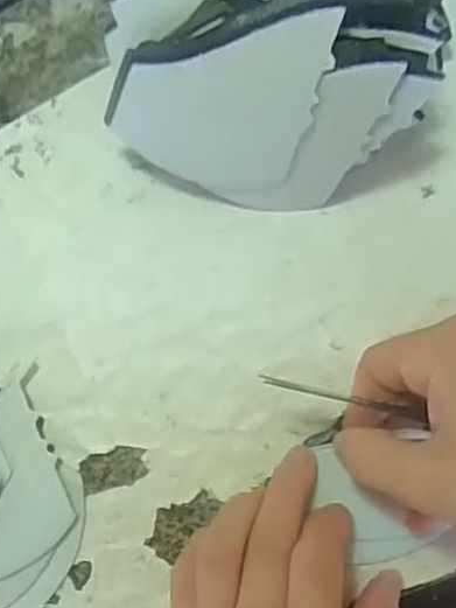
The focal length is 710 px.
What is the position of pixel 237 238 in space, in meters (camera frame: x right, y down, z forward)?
(0.003, -0.025, 0.316)

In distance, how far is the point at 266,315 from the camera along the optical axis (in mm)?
311

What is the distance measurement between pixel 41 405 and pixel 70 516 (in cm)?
5.1

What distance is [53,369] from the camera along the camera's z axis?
0.31 meters

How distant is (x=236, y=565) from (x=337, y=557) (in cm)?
3.9

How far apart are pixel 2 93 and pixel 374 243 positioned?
0.18 meters

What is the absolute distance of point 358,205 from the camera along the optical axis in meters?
0.31

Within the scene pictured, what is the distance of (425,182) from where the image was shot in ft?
1.03

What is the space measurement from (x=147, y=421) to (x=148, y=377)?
2.0cm

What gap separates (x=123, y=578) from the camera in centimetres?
29.9

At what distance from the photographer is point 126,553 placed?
30.0 centimetres

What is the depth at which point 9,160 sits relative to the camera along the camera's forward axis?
1.082 ft

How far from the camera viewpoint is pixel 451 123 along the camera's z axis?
1.048 feet

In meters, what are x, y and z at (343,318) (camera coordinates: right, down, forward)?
(0.048, 0.008, 0.309)

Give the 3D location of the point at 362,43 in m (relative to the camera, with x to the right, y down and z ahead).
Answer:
(0.045, -0.085, 0.271)

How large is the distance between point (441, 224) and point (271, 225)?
0.229 feet

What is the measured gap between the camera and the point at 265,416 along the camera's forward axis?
11.99 inches
